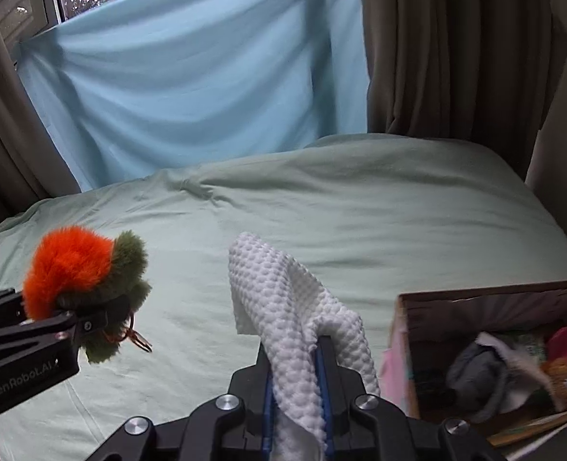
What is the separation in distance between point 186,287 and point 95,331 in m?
0.351

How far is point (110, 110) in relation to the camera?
0.873m

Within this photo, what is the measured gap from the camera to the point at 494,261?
0.395m

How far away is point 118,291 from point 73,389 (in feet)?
1.271

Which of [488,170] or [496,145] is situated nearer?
[488,170]

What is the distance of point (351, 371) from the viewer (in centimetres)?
8.8

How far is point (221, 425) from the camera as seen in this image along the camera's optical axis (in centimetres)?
6.4

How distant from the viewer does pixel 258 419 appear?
0.221ft

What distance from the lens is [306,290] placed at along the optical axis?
13.1 cm

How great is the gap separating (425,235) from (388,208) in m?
0.092

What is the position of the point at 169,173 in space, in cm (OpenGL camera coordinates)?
(-30.6, 16.1, -74.9)

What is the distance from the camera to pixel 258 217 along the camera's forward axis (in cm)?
57.3

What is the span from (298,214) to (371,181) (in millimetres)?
171

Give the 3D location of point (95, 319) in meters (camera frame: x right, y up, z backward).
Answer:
(-0.099, -0.043, -0.127)

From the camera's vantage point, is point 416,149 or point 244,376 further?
point 416,149

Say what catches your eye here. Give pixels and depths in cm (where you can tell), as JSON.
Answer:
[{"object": "blue sheet", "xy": [206, 84], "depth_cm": 84.0}, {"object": "pale green bed", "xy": [365, 210], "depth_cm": 53.2}, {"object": "white waffle-textured cloth", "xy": [303, 355]}, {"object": "open cardboard box", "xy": [404, 307], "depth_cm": 27.9}]

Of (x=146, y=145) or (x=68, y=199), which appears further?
(x=146, y=145)

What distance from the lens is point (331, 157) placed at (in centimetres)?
62.3
